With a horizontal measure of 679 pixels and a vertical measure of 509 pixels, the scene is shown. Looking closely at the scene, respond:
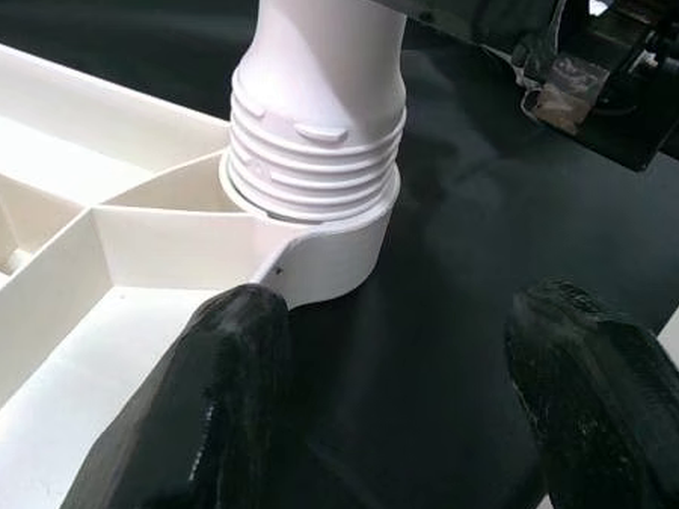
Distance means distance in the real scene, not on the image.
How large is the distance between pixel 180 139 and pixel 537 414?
17.2 centimetres

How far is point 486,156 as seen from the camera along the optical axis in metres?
0.285

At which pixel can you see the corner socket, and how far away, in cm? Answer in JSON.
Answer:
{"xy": [322, 213], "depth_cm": 18.4}

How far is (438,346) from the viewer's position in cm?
20.7

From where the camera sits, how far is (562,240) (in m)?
0.254

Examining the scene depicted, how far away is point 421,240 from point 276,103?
3.87 inches

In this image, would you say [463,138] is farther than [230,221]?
Yes

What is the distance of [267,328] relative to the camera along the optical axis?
0.088m

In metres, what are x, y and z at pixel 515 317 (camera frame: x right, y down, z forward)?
(0.028, 0.010, 0.098)

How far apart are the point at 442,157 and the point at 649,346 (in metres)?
0.216

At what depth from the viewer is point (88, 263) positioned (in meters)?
0.177

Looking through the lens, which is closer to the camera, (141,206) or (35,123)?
(141,206)

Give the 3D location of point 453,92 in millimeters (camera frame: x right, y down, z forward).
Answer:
(58, -82, 315)

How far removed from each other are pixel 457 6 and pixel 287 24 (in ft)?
0.223

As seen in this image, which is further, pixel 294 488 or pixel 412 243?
pixel 412 243

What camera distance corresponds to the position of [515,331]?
0.320 ft

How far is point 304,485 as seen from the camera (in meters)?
0.170

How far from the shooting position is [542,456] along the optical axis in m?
0.086
